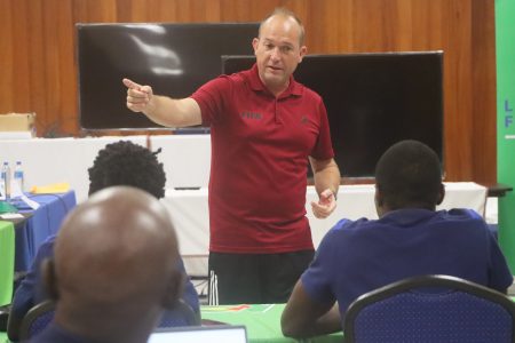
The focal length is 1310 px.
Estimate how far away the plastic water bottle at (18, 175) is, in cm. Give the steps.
Endpoints: (19, 160), (18, 193)
True span ≈ 20.5 cm
Span in the image = √((19 − 18)² + (193 − 160)²) = 33 px
Depth = focal length × true span ÷ span in the image = 1310 × 20.5 ÷ 33 = 813.8 cm
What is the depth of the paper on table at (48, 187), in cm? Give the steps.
Endpoints: (30, 190), (70, 187)
True span ≈ 25.7 cm
Span in the image = √((70 − 30)² + (190 − 187)²) = 40 px
Depth = focal length × true span ÷ span in the image = 1310 × 25.7 ÷ 40 = 841.7 cm
